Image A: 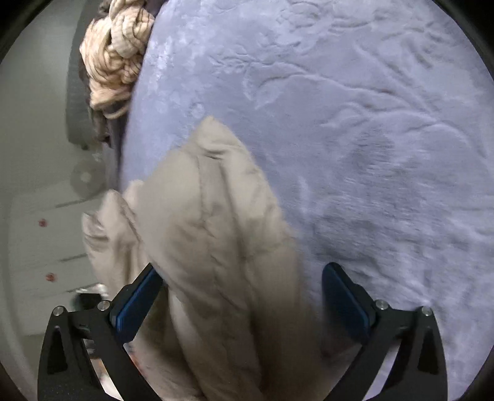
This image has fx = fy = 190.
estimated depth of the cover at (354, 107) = 6.7 centimeters
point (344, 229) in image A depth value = 8.4 centimeters
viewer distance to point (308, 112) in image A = 8.6 centimeters
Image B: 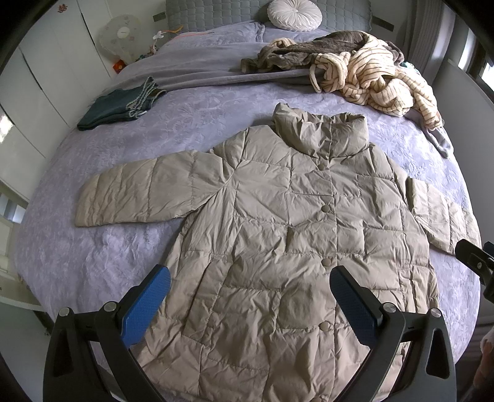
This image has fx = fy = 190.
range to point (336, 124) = 37.1 centimeters
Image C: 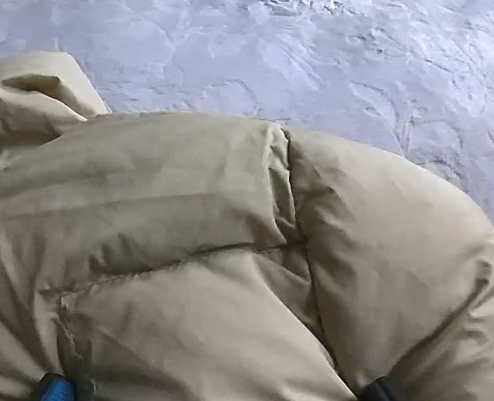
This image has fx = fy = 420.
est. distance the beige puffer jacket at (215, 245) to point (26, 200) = 6.0 centimeters
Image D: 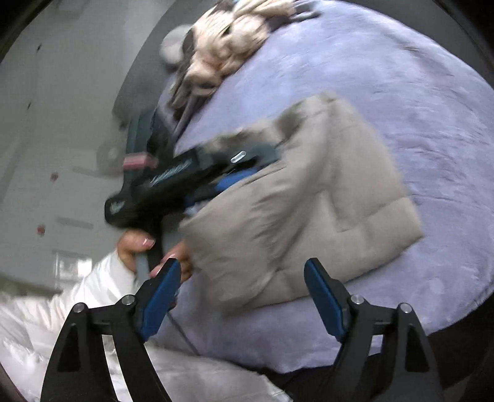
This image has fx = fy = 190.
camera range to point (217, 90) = 63.4 centimeters
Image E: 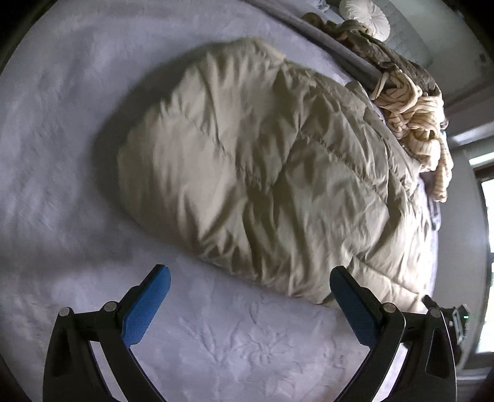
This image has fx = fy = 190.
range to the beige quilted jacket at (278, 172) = 13.0 centimeters
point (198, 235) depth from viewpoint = 10.9 centimeters
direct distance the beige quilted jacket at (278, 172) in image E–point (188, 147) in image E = 6.3 centimeters
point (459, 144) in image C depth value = 26.9 centimeters
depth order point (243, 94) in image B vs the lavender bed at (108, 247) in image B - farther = Point (243, 94) in image B
